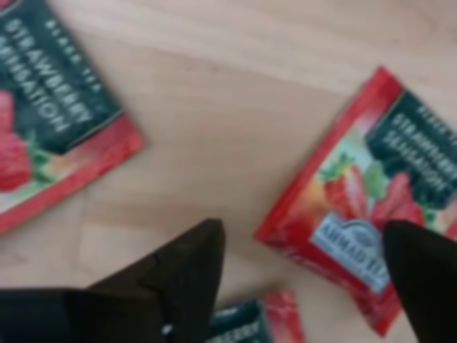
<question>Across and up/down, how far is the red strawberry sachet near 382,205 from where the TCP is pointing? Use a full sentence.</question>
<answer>Centering the claw on the red strawberry sachet near 382,205 means moving it 0.029 m to the right and 0.005 m up.</answer>
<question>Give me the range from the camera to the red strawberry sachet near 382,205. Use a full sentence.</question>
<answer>Looking through the camera, the red strawberry sachet near 382,205 is about 0.113 m away.</answer>
